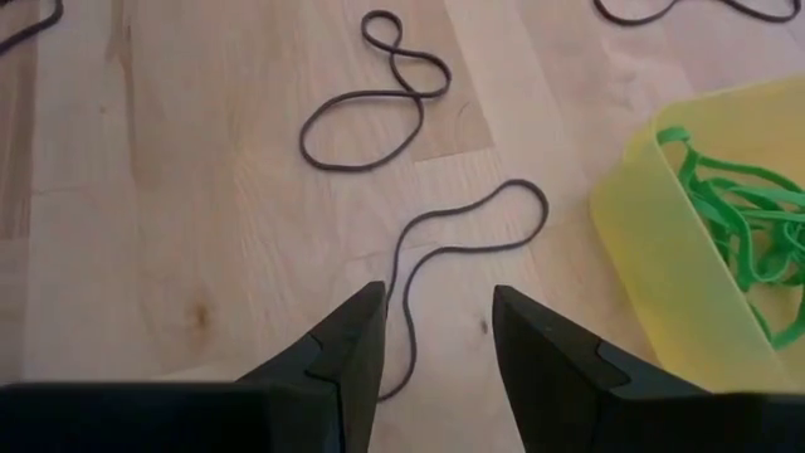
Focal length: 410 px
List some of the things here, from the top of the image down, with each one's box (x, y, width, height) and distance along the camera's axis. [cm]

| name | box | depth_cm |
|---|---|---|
| black rubber band | [0, 0, 64, 57] | 22.2 |
| yellow plastic container | [591, 78, 214, 315] | 16.3 |
| green rubber band | [657, 127, 148, 223] | 21.2 |

